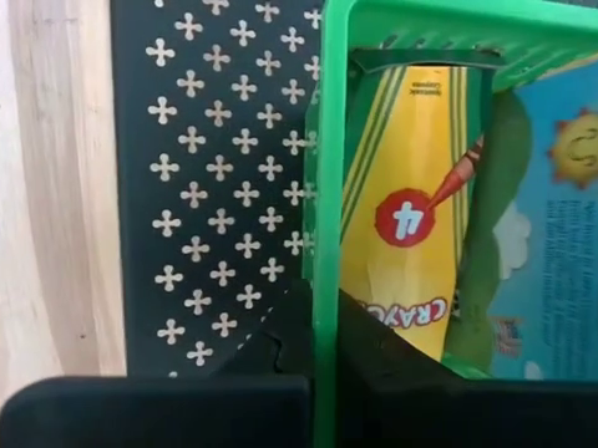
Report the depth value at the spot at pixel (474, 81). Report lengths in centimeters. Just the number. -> 12.7
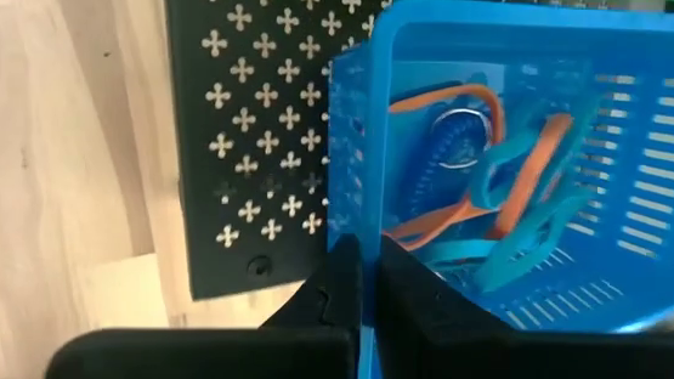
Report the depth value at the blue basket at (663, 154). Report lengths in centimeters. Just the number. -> 16.3
